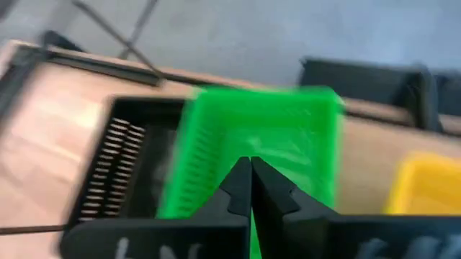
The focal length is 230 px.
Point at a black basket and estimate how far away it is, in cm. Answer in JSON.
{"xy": [120, 190], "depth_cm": 25.7}
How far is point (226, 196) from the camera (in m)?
0.068
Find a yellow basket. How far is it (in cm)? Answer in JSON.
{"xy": [426, 188], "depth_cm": 15.6}
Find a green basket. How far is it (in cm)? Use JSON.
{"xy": [293, 147], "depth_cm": 20.8}
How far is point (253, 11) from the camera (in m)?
1.358
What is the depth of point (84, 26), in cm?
201.2
